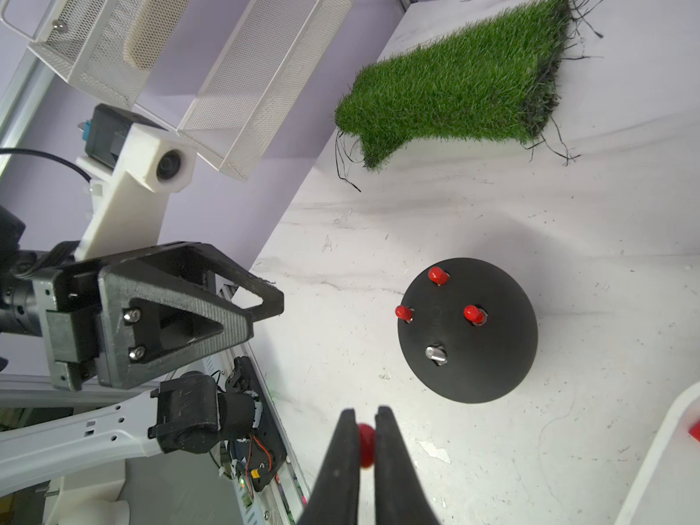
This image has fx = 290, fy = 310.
less depth (the spare sleeve near (367,441) vs the point at (675,358)):
spare sleeve near (367,441)
distance camera to the point at (533,231) (mm):
310
distant one of the point at (418,423), the point at (478,353):
point at (418,423)
closest to lens, the point at (526,451) or the point at (321,173):
point at (526,451)
